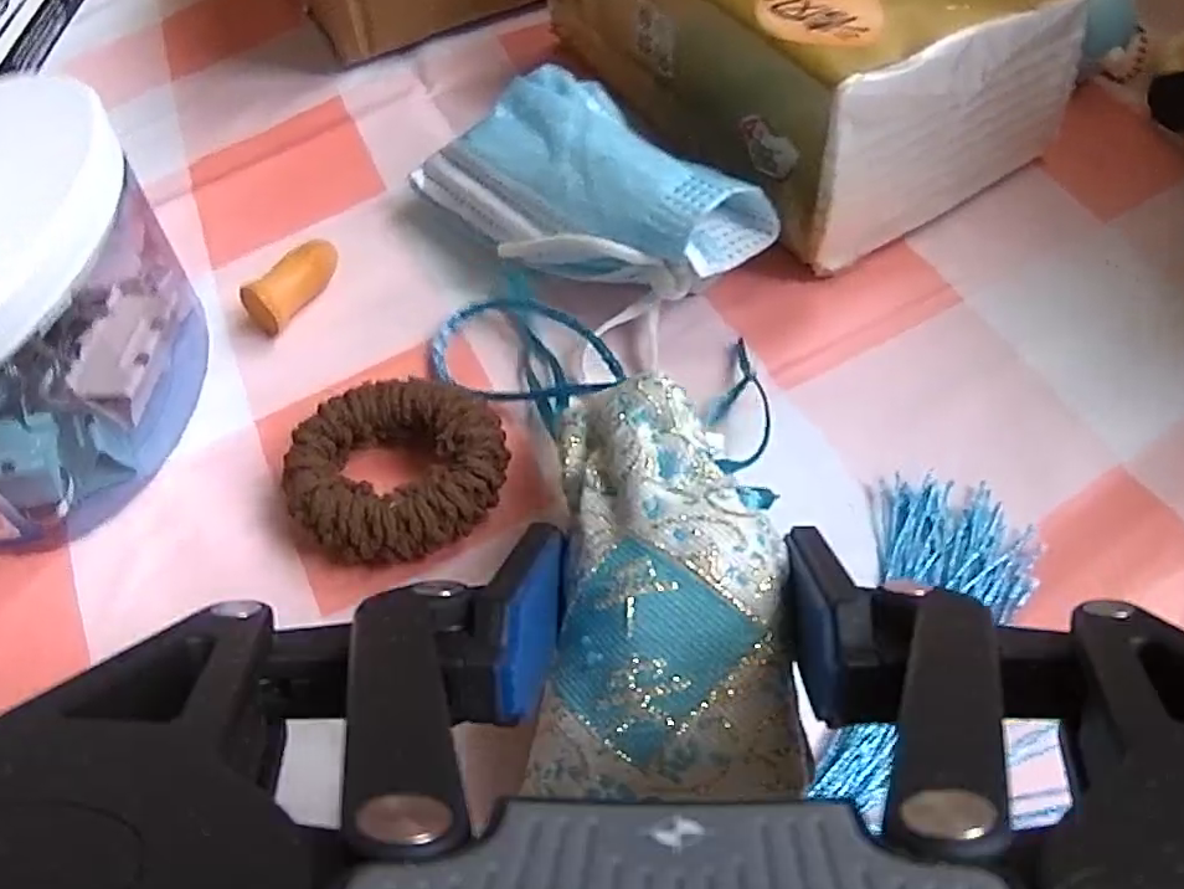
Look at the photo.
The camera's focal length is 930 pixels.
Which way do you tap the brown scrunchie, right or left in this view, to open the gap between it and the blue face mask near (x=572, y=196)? left
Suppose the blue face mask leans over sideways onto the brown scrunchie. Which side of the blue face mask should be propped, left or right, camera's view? left
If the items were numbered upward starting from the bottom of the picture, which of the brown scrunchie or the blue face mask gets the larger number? the blue face mask
